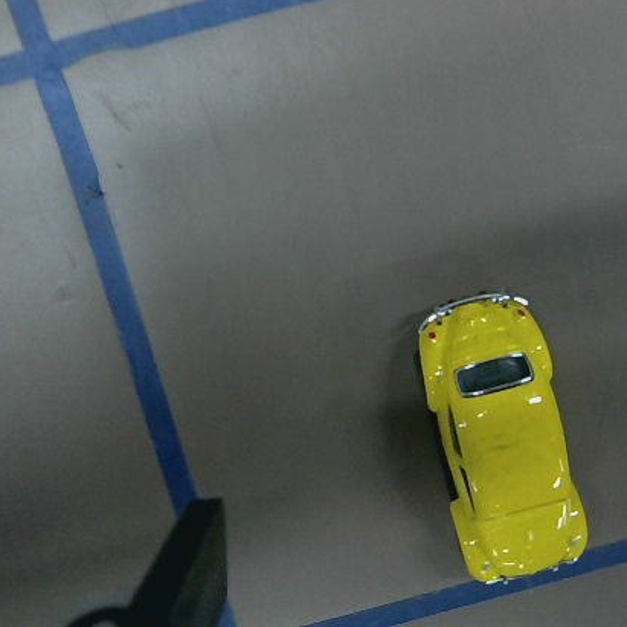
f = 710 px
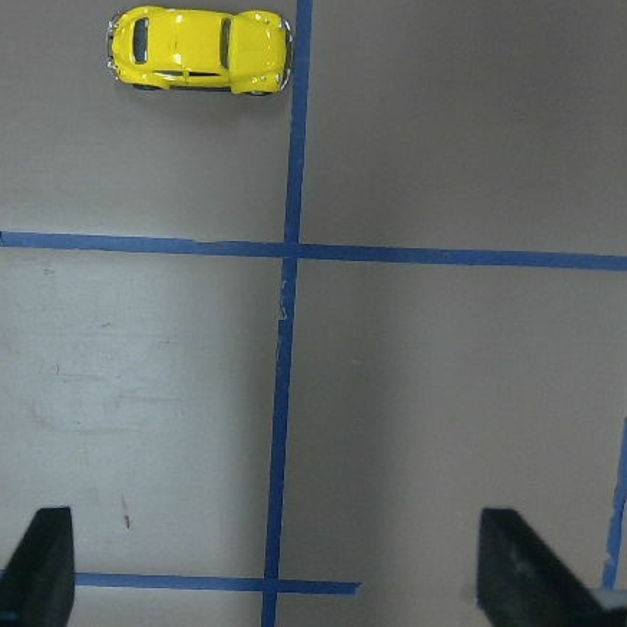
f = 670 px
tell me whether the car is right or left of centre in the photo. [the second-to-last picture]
right
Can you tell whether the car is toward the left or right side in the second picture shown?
left
